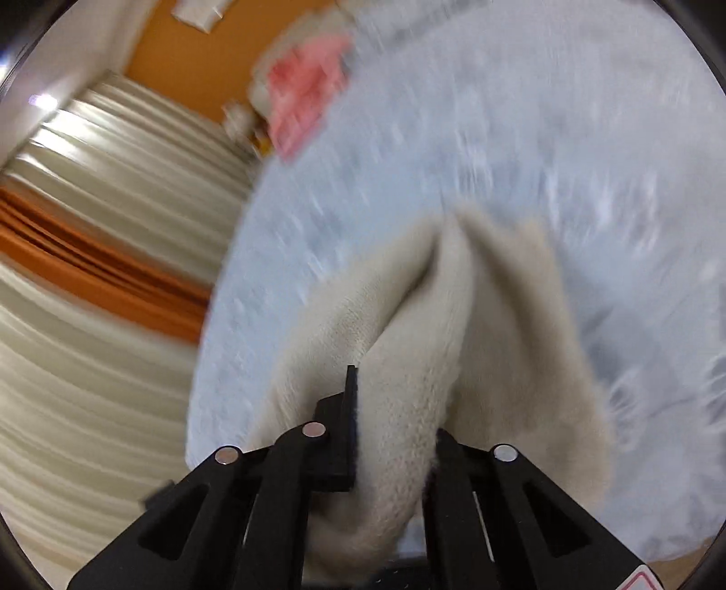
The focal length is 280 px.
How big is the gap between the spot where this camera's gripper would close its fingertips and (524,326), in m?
0.11

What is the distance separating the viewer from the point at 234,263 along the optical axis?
83.7cm

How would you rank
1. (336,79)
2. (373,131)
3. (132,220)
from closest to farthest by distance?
(373,131) → (336,79) → (132,220)

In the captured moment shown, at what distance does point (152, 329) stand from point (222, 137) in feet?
5.68

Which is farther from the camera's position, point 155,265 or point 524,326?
point 155,265

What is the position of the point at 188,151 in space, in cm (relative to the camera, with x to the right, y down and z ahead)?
(-133.4, -117.1, 161.8)

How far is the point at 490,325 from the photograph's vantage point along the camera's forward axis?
0.17 m

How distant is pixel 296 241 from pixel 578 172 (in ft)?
1.51

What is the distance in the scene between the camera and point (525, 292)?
15.9 cm

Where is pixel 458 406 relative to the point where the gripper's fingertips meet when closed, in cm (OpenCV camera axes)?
(6.0, 2.8, 3.7)

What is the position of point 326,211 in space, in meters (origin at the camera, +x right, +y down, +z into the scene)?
(-0.063, -0.163, 0.472)

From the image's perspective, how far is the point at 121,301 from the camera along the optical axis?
107.7 cm

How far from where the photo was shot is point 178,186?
151.7 cm

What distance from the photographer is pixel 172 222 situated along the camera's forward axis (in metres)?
1.45

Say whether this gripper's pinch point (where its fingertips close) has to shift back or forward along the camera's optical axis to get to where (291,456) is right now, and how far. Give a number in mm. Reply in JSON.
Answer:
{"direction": "back", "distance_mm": 60}

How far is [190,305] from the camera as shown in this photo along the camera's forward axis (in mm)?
1400

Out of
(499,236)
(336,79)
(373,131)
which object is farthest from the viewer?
(336,79)

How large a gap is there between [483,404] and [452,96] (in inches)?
17.44

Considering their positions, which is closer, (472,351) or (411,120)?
(472,351)

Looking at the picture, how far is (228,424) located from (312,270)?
0.32m

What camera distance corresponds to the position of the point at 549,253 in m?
0.17

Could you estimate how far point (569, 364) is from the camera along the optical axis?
13.0cm

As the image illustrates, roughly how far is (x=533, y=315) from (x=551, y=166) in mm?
152

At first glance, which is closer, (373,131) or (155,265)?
(373,131)

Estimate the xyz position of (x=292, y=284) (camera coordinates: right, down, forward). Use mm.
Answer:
(-114, -34, 450)

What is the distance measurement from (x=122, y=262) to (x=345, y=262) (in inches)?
59.31

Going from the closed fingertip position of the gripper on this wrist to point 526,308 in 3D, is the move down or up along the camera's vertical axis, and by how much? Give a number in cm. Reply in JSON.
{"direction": "up", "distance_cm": 3.4}
